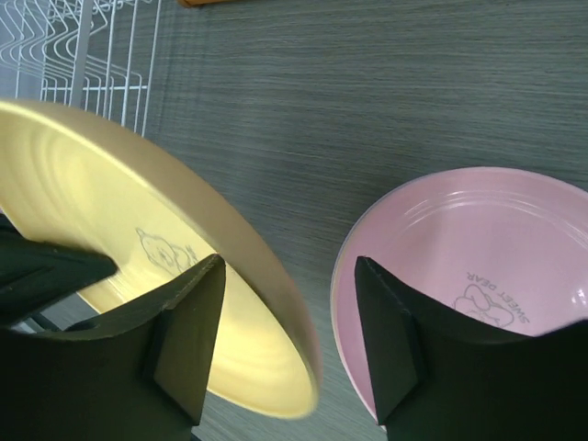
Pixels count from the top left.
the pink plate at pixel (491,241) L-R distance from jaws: right: 5.4 inches
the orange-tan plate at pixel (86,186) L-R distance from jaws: left: 4.1 inches
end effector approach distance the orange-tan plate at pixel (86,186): 1.9 inches
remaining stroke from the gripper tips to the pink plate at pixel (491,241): 2.5 inches
